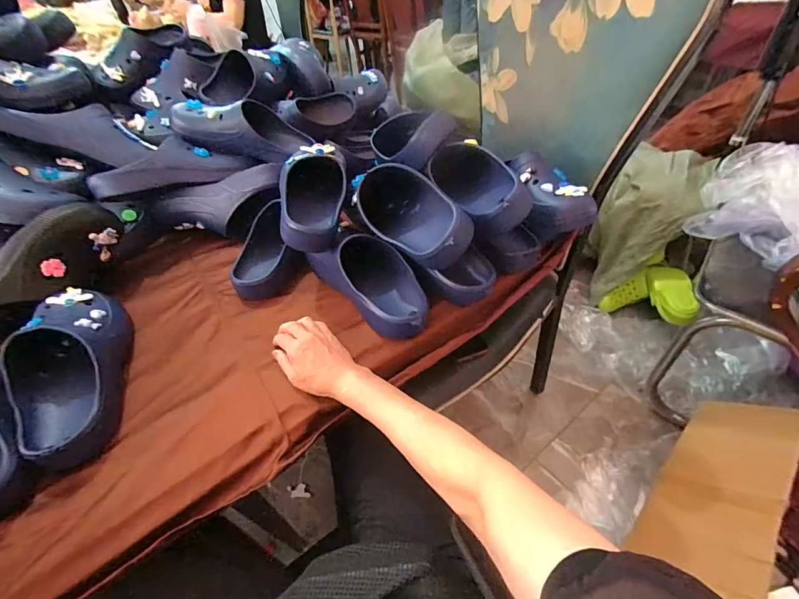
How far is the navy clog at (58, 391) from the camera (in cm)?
49.3
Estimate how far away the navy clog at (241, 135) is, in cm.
75.5
